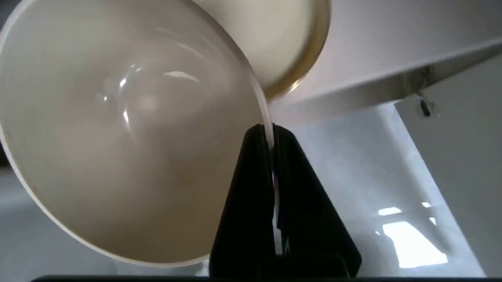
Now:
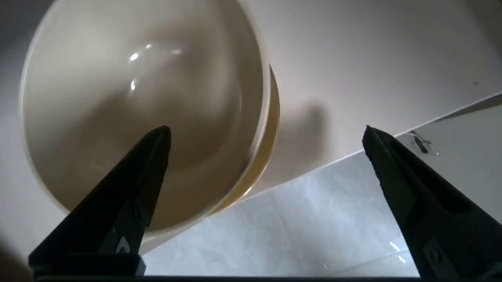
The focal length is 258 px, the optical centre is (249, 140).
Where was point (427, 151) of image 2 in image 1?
[429, 114]
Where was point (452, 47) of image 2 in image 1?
out of view
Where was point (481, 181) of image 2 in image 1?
[469, 136]
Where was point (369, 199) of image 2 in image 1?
[364, 162]
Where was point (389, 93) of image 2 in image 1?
[413, 27]
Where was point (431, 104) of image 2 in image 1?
[446, 40]
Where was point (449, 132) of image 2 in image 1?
[451, 90]
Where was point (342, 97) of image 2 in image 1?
[374, 25]
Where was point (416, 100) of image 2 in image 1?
[434, 36]
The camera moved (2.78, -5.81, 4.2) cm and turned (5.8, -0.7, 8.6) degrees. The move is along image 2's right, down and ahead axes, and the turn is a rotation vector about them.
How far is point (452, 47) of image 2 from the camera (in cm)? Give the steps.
Same point in image 1: out of view, so can't triangulate
Depth by eye ~ 16.4 cm
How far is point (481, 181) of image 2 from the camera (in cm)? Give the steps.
Same point in image 1: (469, 136)
Lens distortion: small
Corrected for the turn = (469, 136) rotated by (-5.8, 0.7, -8.6) degrees = (473, 129)
Disparity in y = 129 - 181 = -52 px
Pixels from centre = 129 - 140 = -11 px
Depth = (focal length * move down - pixels from centre * move ahead) / disparity = (258 * (-5.81) - (-11) * 4.2) / (-52) = (-1498.98 - (-46.2)) / (-52) = -1452.78 / (-52) = 27.9 cm
